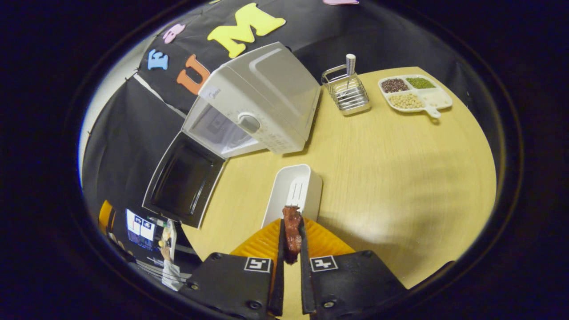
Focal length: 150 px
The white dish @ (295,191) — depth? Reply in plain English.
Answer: 24.2 cm from the camera.
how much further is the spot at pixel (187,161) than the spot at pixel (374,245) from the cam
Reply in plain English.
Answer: It's 31.5 cm deeper.
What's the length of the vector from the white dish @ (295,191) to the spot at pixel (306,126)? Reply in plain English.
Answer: About 15.4 cm.
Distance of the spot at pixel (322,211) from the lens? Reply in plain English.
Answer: Somewhere near 20.5 cm.
